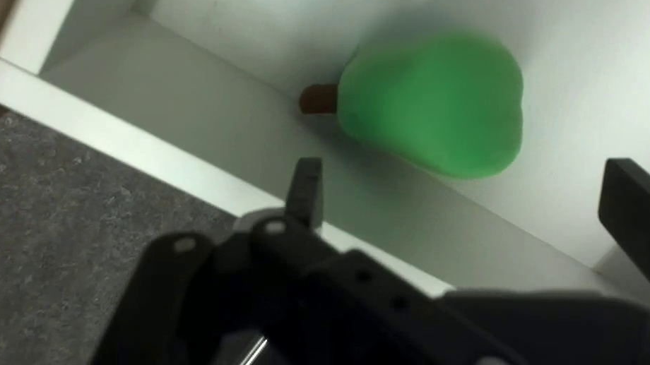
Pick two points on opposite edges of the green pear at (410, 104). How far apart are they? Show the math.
Physical size ≈ 7.8 cm
Opposite edges: (337, 104), (521, 104)
Apparent size = 521 - 337 = 184 px
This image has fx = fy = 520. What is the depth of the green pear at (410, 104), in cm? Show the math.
Distance from the camera = focal length * physical size / apparent size = 520 * 7.8 / 184 = 22.0 cm
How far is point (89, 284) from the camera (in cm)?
115.4
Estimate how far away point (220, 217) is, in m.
1.117
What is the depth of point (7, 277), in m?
1.124
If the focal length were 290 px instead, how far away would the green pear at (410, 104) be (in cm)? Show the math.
Distance from the camera = focal length * physical size / apparent size = 290 * 7.8 / 184 = 12.3 cm
